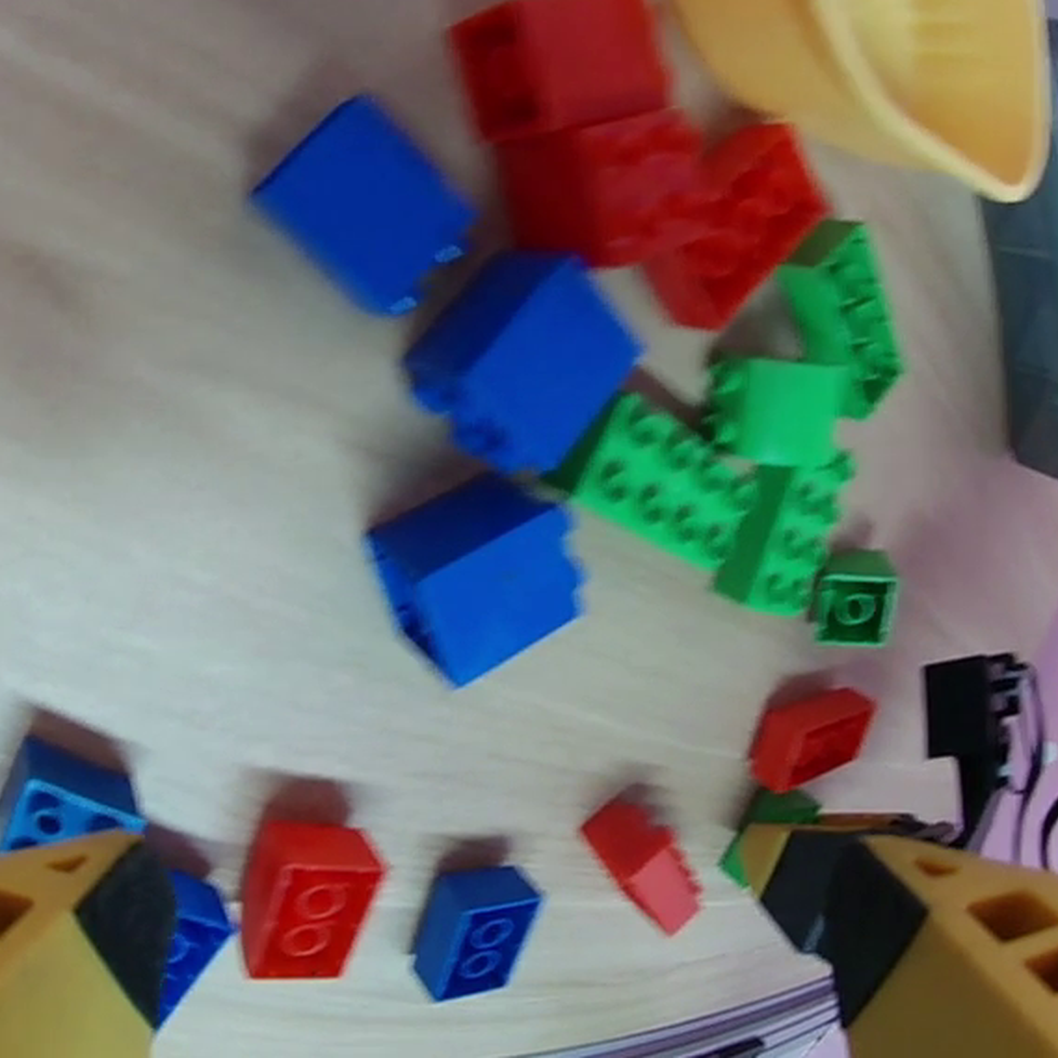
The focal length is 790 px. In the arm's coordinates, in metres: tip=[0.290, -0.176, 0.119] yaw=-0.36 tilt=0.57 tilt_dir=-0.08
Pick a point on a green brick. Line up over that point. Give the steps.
Green brick: at (638, 471)
Spot straight below the gripper: (254, 584)
Gap right in the picture ≈ 0.099 m
Gap up in the picture ≈ 0.019 m
Picture right, in the arm's axes = (cos(yaw), sin(yaw)) = (cos(-0.36), sin(-0.36)) = (0.936, -0.352)
Picture up, in the arm's axes = (-sin(yaw), cos(yaw)) = (0.352, 0.936)
Move = gap right × picture right + gap up × picture up = 0.099 × (0.936, -0.352) + 0.019 × (0.352, 0.936) = (0.099, -0.017) m
Goal = tip + move = (0.290, -0.176) + (0.099, -0.017) = (0.389, -0.193) m
Length of the move = √(0.099² + (-0.017)²) = 0.100 m
Already lined up (within 0.02 m)? 0.100 ≥ 0.02, so no
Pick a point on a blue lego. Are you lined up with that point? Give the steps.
Blue lego: at (359, 199)
Spot straight below the gripper: (254, 584)
Gap right in the picture ≈ 0.024 m
Gap up in the picture ≈ 0.087 m
Picture right, in the arm's axes = (cos(yaw), sin(yaw)) = (cos(-0.36), sin(-0.36)) = (0.936, -0.352)
Picture up, in the arm's axes = (-sin(yaw), cos(yaw)) = (0.352, 0.936)
Move = gap right × picture right + gap up × picture up = 0.024 × (0.936, -0.352) + 0.087 × (0.352, 0.936) = (0.053, 0.073) m
Goal = tip + move = (0.290, -0.176) + (0.053, 0.073) = (0.343, -0.103) m
Length of the move = √(0.053² + 0.073²) = 0.090 m
Lined up (within 0.02 m)? 0.090 ≥ 0.02, so no
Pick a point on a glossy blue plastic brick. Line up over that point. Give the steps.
Glossy blue plastic brick: at (478, 910)
Spot straight below the gripper: (254, 584)
Gap right in the picture ≈ 0.047 m
Gap up in the picture ≈ -0.115 m
Picture right, in the arm's axes = (cos(yaw), sin(yaw)) = (cos(-0.36), sin(-0.36)) = (0.936, -0.352)
Picture up, in the arm's axes = (-sin(yaw), cos(yaw)) = (0.352, 0.936)
Move = gap right × picture right + gap up × picture up = 0.047 × (0.936, -0.352) + (-0.115) × (0.352, 0.936) = (0.004, -0.124) m
Goal = tip + move = (0.290, -0.176) + (0.004, -0.124) = (0.294, -0.300) m
Length of the move = √(0.004² + (-0.124)²) = 0.124 m
Already lined up (within 0.02 m)? 0.124 ≥ 0.02, so no
